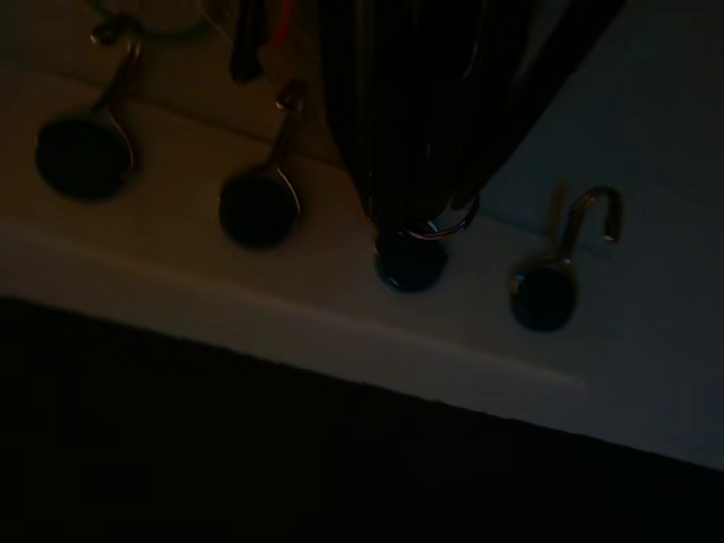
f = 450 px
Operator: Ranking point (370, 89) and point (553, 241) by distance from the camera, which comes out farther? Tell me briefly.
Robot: Looks like point (553, 241).
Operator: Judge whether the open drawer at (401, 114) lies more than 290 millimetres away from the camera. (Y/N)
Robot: I'd need a view that shows the open drawer, and this one doesn't.
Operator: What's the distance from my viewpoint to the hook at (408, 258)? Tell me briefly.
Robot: Maybe 150 millimetres.
